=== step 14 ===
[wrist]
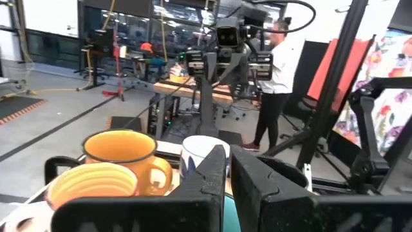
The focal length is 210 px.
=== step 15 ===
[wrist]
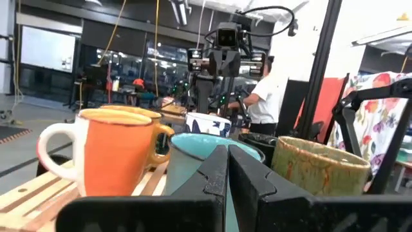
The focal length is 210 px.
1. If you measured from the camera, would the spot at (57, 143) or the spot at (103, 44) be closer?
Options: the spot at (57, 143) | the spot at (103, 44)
the spot at (57, 143)
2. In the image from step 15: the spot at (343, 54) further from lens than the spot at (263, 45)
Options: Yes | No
No
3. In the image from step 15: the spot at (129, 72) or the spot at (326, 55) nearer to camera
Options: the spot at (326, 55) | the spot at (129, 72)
the spot at (326, 55)
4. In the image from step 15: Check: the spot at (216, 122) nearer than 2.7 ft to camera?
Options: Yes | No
Yes
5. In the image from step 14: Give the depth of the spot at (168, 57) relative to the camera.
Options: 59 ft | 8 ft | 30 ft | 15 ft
15 ft
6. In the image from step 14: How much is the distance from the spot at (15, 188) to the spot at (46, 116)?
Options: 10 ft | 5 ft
5 ft
